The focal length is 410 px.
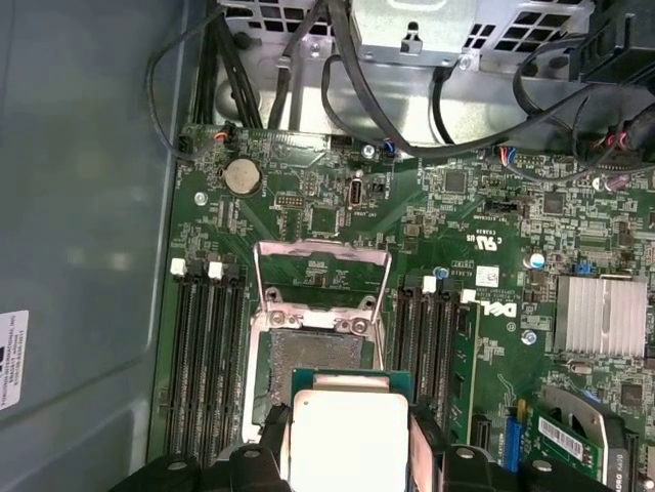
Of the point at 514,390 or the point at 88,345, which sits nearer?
the point at 88,345

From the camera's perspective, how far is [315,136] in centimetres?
23.7

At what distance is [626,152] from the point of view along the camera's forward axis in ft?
0.759

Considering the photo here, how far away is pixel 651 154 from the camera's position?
23.7 centimetres

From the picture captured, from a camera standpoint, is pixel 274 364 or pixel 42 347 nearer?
pixel 42 347

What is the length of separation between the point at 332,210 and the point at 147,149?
0.103 meters

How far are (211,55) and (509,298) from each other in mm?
233

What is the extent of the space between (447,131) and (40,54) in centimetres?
20.8

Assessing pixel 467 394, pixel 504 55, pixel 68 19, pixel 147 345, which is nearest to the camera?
pixel 68 19

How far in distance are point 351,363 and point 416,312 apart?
0.046 metres

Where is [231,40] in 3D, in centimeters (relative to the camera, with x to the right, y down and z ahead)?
(-5.8, -12.9, 24.7)

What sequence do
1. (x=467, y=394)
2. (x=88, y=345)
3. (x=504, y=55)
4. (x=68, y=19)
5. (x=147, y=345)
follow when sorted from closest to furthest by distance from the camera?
(x=68, y=19) < (x=88, y=345) < (x=467, y=394) < (x=147, y=345) < (x=504, y=55)

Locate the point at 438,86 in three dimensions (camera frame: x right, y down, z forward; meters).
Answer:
(0.068, -0.100, 0.245)

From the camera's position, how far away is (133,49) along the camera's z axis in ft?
0.591

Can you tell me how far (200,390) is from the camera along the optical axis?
0.230 m

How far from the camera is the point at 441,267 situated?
0.234 m

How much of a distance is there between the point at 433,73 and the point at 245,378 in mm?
217

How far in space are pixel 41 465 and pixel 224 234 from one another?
0.133 meters

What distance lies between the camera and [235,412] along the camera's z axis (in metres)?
0.230

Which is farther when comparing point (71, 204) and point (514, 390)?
point (514, 390)

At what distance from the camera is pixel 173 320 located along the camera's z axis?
0.231 meters

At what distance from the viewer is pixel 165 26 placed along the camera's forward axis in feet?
0.687

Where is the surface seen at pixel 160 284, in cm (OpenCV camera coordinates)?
(-9.4, 1.9, 22.9)
